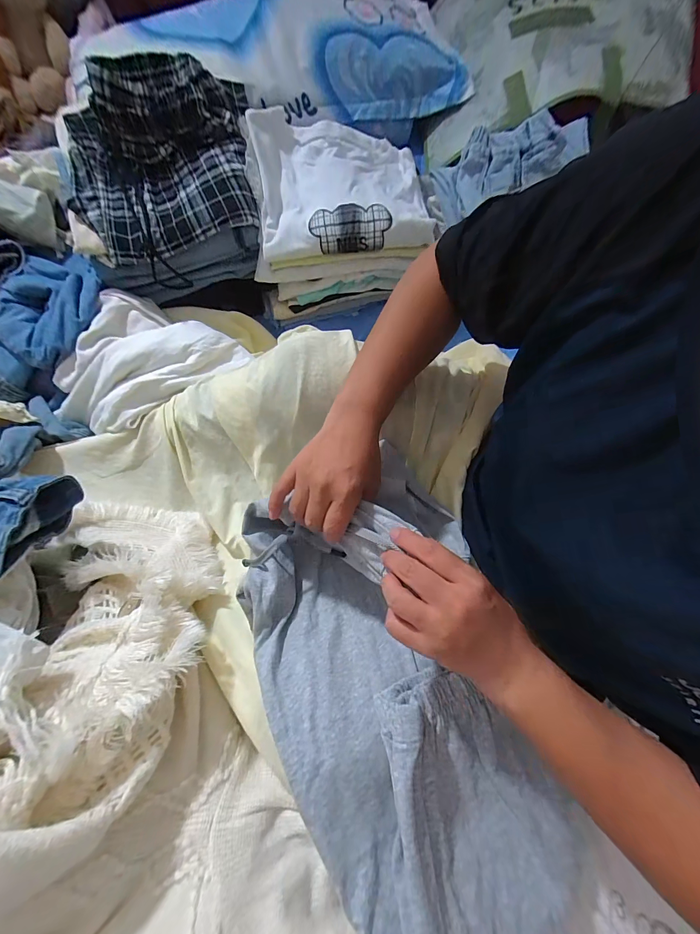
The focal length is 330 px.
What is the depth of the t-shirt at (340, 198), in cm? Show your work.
Endpoints: (262, 220), (435, 220)
Physical size ≈ 25.6 cm
Size in pixels = 435 - 262 = 173 px
Depth = focal length × physical size / size in pixels = 330 × 25.6 / 173 = 48.8 cm
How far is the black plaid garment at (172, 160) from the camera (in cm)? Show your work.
Endpoints: (160, 54), (161, 262)
Physical size ≈ 28.4 cm
Size in pixels = √((161 - 160)² + (262 - 54)²) = 208 px
Depth = focal length × physical size / size in pixels = 330 × 28.4 / 208 = 45.1 cm
